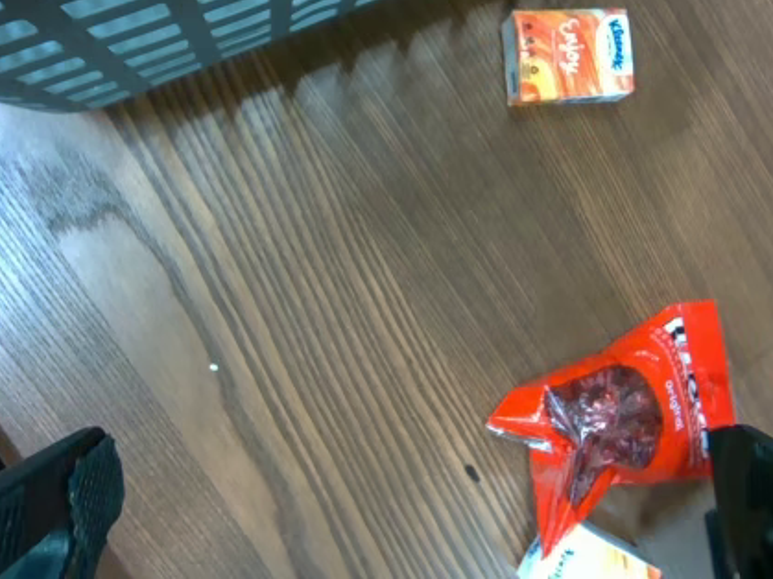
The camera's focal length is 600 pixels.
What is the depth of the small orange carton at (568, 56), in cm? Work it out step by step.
Actual span ~ 7.7 cm
Edge pixels: (507, 58), (632, 54)
Apparent span = sqrt((632 - 507)**2 + (58 - 54)**2) = 125 px
Distance from the camera = focal length * actual span / apparent span = 600 * 7.7 / 125 = 37.0 cm
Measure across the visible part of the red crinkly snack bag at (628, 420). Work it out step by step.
Actual span ~ 13.7 cm
Edge pixels: (531, 469), (726, 372)
Apparent span = sqrt((726 - 531)**2 + (469 - 372)**2) = 218 px
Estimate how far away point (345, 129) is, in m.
0.355
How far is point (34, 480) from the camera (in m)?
0.076
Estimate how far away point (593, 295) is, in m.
0.382
